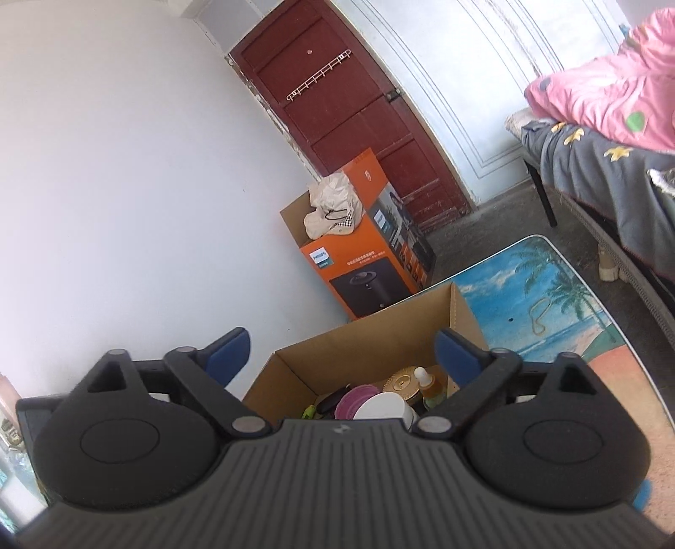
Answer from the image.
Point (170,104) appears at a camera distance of 1317 mm.
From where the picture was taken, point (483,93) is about 1579 mm away.
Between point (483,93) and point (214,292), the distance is 1810 mm.
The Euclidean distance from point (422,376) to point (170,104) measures 1683 mm.
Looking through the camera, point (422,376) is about 274 mm away.
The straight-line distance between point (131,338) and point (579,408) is 1089 mm.
